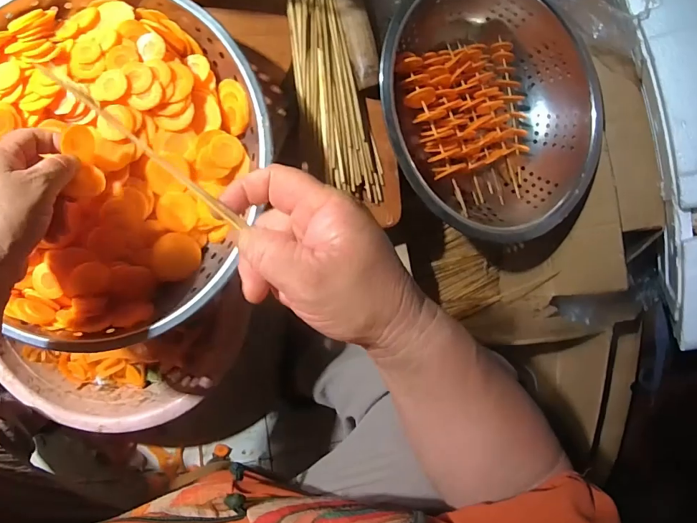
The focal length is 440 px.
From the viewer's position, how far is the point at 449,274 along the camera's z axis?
737 mm

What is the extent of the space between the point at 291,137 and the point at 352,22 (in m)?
0.160

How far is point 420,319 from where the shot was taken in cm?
24.0

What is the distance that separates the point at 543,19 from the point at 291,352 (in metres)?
0.659

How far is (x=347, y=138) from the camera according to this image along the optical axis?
0.472 m

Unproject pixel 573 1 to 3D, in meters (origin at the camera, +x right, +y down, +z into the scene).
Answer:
(0.348, -0.339, 0.496)

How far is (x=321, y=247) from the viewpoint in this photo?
22.7 cm

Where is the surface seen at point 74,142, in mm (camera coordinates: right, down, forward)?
(-202, -85, 273)

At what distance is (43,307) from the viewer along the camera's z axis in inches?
12.31

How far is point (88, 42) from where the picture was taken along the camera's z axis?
0.300 m

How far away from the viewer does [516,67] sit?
62.5 centimetres

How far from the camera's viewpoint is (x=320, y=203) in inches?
9.16

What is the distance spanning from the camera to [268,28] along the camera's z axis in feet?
1.485

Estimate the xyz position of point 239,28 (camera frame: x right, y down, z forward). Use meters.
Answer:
(-0.115, -0.260, 0.435)
